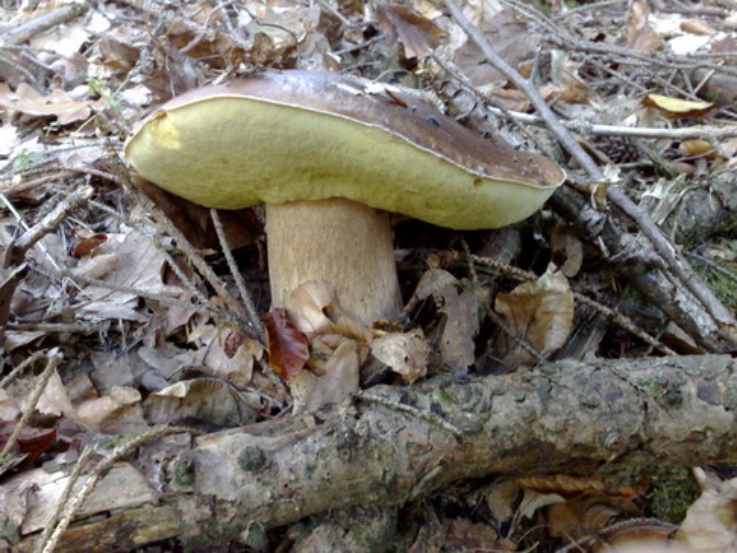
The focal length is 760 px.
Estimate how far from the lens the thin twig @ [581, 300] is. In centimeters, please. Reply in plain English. The thin twig @ [581, 300] sits 35.8 cm from the camera.
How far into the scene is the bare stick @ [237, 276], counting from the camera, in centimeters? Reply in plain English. The z-distance from the camera to the bare stick @ [237, 276] is 34.6 cm.
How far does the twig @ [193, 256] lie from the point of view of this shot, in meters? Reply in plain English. Looking through the camera, the twig @ [193, 256] is about 0.343 m away.
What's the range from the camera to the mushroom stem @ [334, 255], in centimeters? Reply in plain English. The distance between the lens and the mushroom stem @ [334, 255] is 34.6 cm.
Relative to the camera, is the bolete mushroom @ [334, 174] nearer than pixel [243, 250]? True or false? true
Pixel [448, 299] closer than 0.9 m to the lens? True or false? true
